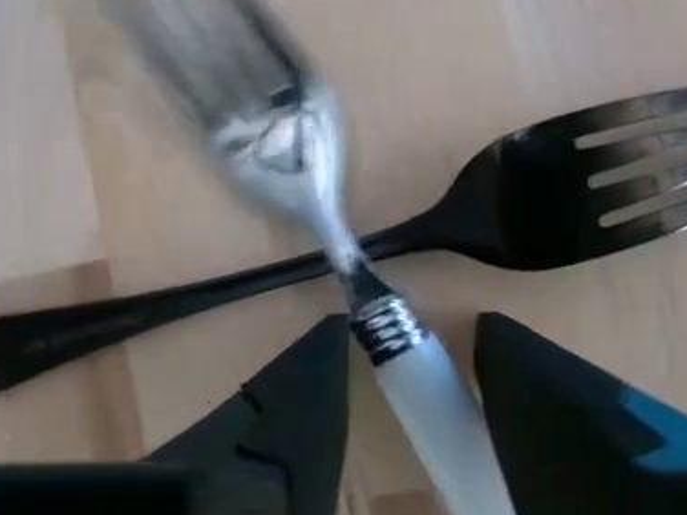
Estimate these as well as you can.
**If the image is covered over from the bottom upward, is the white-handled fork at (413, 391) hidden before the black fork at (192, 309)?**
yes

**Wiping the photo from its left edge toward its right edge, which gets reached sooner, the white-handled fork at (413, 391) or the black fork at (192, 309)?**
the black fork

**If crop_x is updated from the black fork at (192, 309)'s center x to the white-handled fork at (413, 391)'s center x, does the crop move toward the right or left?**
right

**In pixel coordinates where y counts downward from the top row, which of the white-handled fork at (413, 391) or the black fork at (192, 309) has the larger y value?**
the white-handled fork

